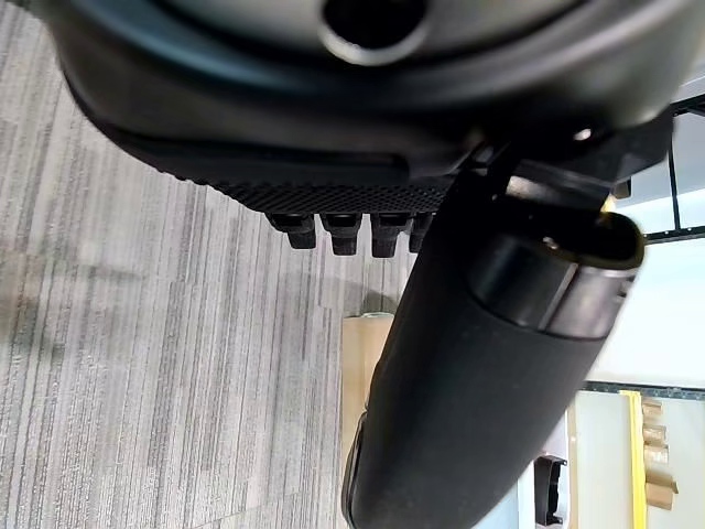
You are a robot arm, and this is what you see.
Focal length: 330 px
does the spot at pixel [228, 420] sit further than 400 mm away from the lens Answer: Yep
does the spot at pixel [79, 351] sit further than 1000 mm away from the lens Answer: Nope
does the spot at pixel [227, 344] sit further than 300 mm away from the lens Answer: Yep
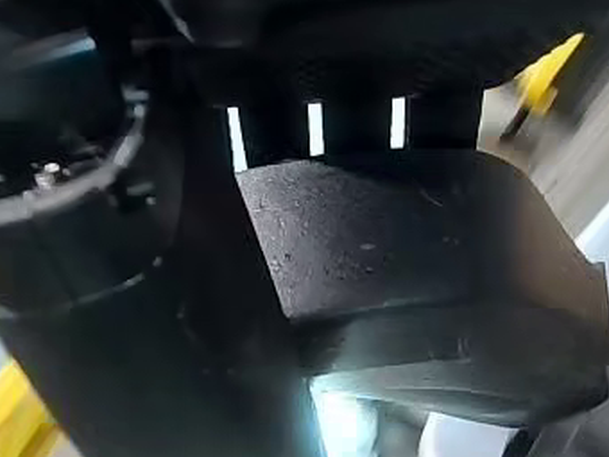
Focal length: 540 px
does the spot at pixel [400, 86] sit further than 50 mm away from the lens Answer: Yep
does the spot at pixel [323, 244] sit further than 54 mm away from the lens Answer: Yep
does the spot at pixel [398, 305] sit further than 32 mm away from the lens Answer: Yep
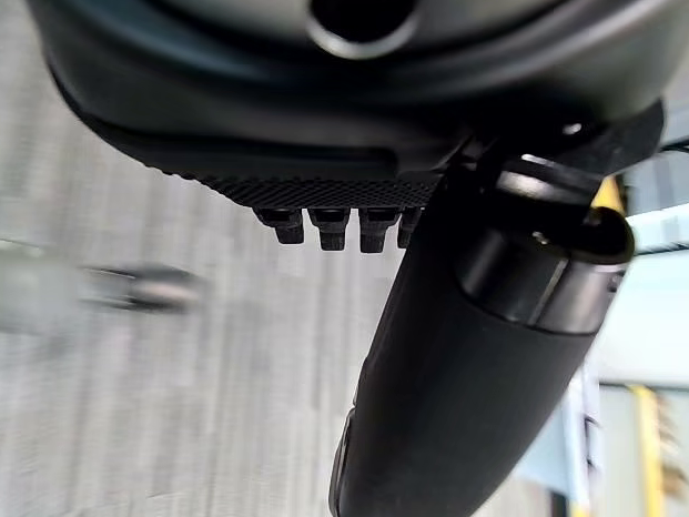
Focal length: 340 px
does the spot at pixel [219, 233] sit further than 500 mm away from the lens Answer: Yep
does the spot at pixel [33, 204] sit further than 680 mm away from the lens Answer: Nope
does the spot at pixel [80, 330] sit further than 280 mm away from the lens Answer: Yep
